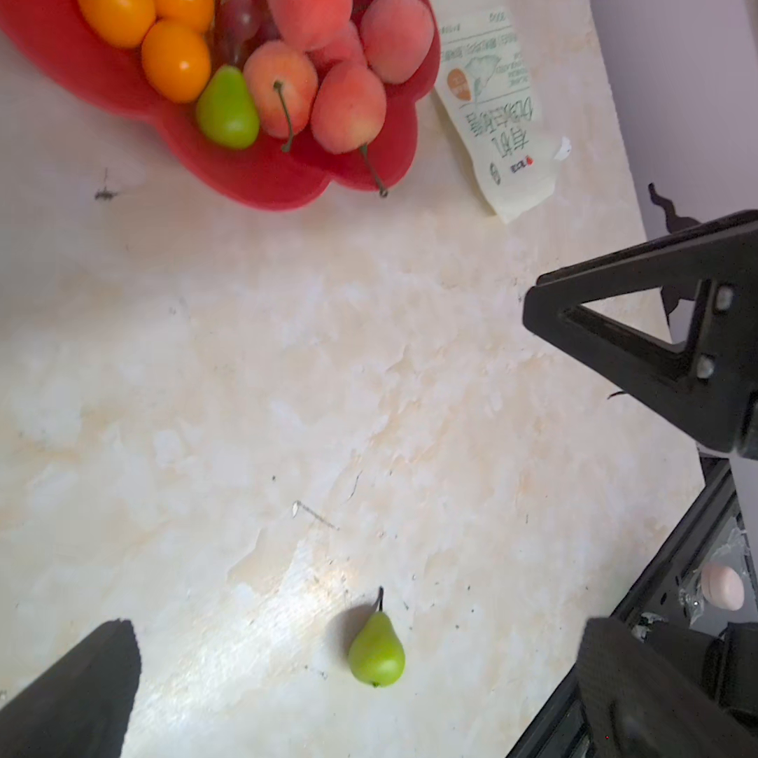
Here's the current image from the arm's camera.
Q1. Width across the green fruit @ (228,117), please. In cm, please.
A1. 3.0

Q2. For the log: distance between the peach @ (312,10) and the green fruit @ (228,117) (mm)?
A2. 62

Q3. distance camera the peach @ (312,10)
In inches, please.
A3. 8.9

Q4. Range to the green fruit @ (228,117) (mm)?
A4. 238

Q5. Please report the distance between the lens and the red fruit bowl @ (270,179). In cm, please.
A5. 23.7

